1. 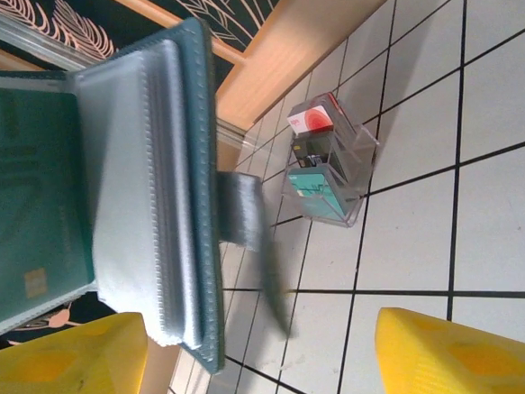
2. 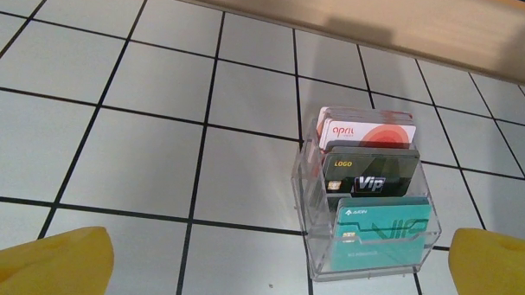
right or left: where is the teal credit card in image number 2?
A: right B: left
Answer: A: right
